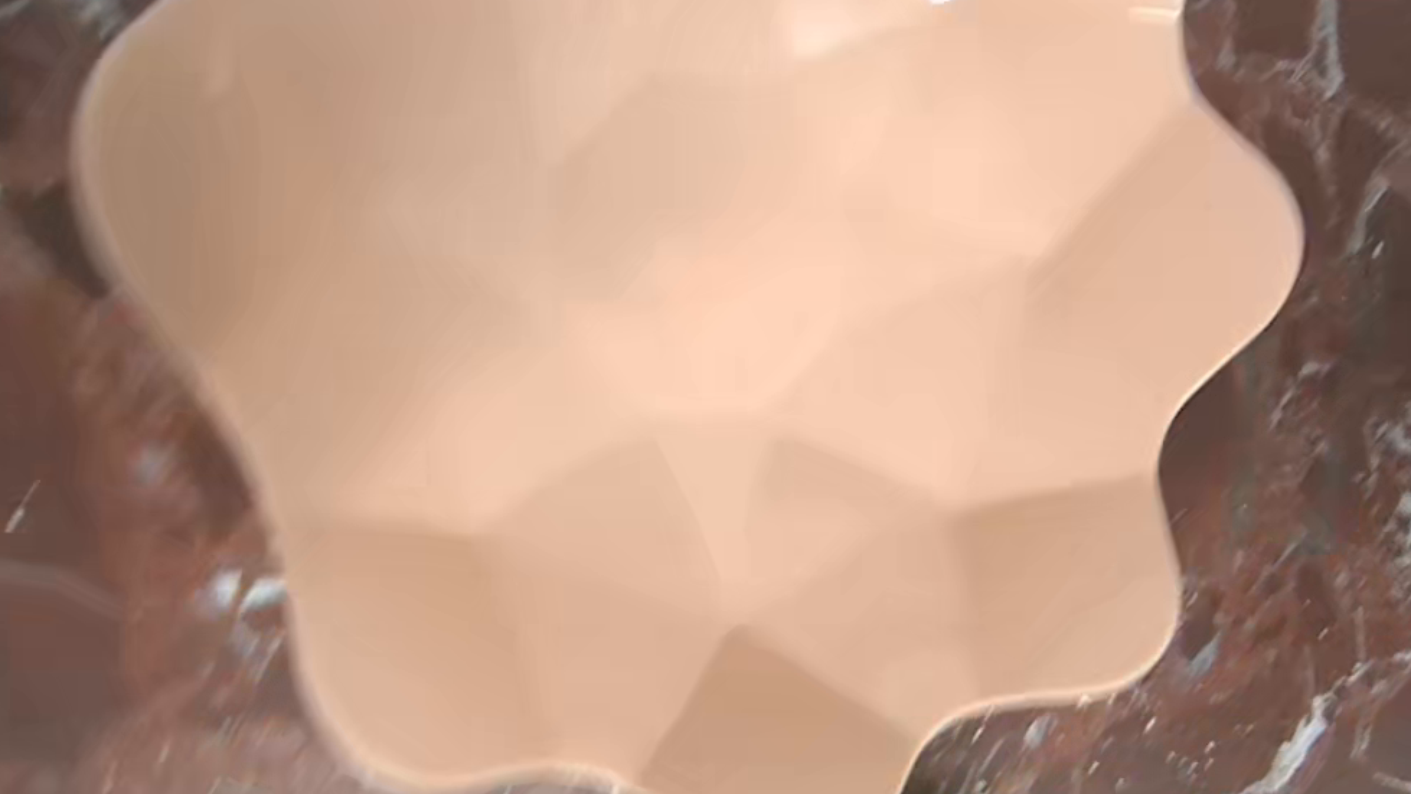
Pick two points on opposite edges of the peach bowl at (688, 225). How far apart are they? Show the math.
Actual size ≈ 24.0 cm
Edges: (142, 17), (1198, 385)
Size in pixels = √((1198 − 142)² + (385 − 17)²) = 1118 px
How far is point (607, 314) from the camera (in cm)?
24.0
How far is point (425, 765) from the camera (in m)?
0.175
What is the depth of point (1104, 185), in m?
0.252
